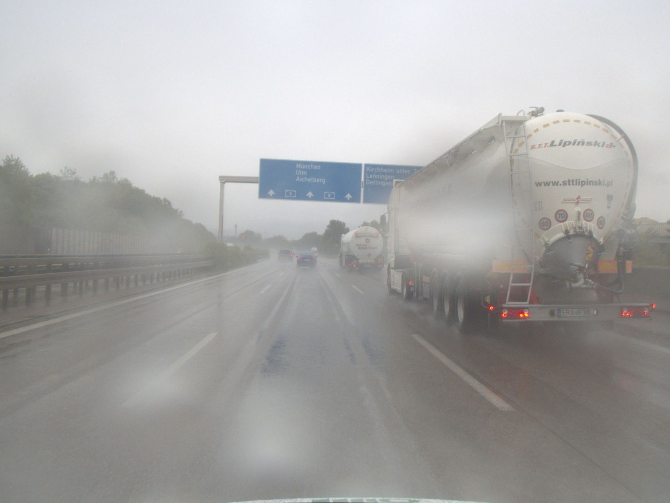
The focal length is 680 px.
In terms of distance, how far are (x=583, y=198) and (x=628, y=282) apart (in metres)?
1.45

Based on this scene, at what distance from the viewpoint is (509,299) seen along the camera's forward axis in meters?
10.2

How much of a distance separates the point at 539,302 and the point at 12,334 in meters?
9.12

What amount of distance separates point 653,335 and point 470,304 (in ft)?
8.57

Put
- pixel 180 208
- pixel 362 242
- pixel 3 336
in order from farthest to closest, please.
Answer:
pixel 180 208, pixel 362 242, pixel 3 336

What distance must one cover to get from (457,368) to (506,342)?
2.84 ft

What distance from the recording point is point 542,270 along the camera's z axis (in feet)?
33.2

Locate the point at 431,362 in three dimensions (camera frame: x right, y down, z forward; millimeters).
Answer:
(1418, 1546, 9919)

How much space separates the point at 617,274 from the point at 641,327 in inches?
31.6

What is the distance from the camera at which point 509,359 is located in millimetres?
9898

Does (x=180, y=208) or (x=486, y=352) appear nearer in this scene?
(x=486, y=352)

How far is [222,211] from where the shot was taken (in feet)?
214

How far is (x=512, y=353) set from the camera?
9843 millimetres

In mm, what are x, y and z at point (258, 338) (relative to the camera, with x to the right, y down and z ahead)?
(-7434, 8011, 65446)

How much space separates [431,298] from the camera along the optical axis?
10.2 m

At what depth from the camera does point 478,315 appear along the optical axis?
10080 millimetres

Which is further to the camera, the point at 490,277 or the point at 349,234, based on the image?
the point at 349,234

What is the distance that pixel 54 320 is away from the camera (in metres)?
14.4

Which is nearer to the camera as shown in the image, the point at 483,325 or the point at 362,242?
the point at 483,325

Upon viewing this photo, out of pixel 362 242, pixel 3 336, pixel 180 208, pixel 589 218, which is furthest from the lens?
pixel 180 208

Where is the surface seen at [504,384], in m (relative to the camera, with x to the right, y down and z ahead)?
(2.46, 1.82, 9.80)

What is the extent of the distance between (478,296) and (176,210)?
2242 inches

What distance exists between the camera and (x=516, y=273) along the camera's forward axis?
10.1 m
